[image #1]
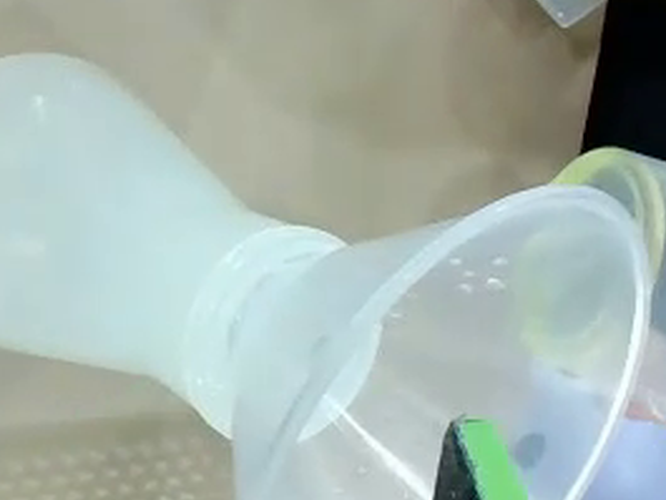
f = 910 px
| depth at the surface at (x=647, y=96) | 0.510 metres. |
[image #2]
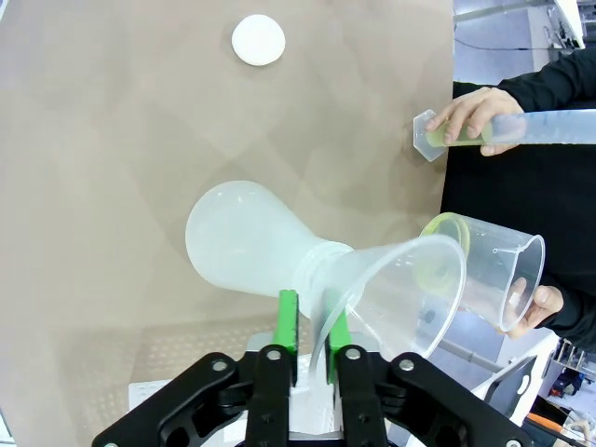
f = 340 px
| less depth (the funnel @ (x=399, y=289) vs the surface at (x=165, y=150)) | The funnel @ (x=399, y=289). |
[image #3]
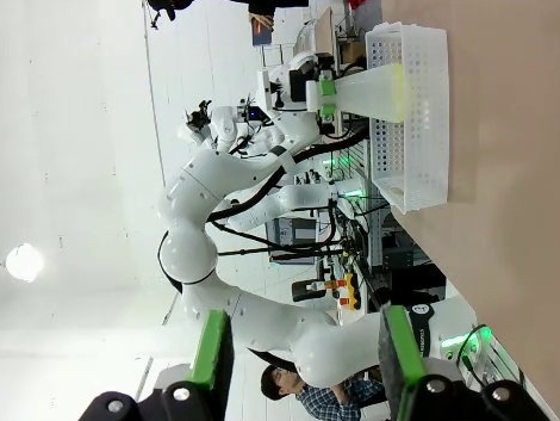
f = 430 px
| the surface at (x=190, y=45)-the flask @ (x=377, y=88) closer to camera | The flask @ (x=377, y=88). |
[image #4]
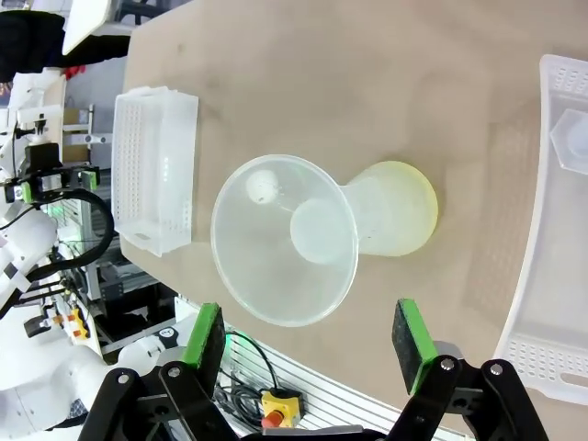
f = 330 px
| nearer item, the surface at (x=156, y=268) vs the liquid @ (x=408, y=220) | The liquid @ (x=408, y=220). |
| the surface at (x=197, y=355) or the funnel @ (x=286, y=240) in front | The surface at (x=197, y=355). |
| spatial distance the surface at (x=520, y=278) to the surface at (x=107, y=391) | 0.286 metres. |
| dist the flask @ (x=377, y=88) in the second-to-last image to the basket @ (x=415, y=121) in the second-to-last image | 0.110 metres. |
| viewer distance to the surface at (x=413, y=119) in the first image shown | 0.431 metres. |
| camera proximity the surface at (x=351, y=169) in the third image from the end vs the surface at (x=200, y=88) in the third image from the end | The surface at (x=200, y=88) in the third image from the end. |
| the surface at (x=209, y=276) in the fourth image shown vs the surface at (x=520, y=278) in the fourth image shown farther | The surface at (x=209, y=276) in the fourth image shown. |
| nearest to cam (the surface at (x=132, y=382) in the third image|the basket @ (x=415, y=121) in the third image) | The basket @ (x=415, y=121) in the third image. |
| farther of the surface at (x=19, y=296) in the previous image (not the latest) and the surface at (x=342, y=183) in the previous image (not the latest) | The surface at (x=19, y=296) in the previous image (not the latest). |
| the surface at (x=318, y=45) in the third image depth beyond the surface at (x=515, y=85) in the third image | 1.441 metres. |
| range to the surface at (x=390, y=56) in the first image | 0.414 metres. |
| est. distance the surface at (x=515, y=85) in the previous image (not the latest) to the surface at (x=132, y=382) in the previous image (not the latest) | 3.893 metres. |
